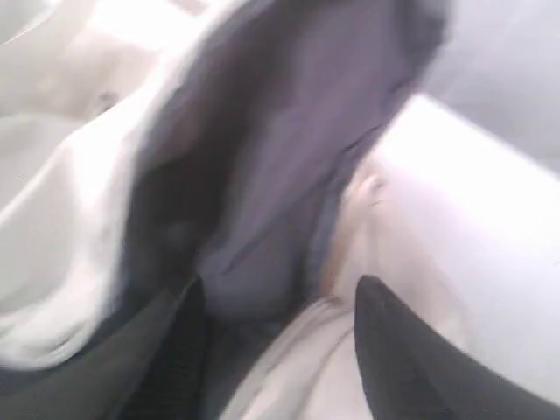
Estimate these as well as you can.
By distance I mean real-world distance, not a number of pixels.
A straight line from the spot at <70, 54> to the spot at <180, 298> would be 34 cm long.
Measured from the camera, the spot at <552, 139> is 43 cm away.
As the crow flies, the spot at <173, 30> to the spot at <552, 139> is 38 cm.
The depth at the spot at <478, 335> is 36 cm.
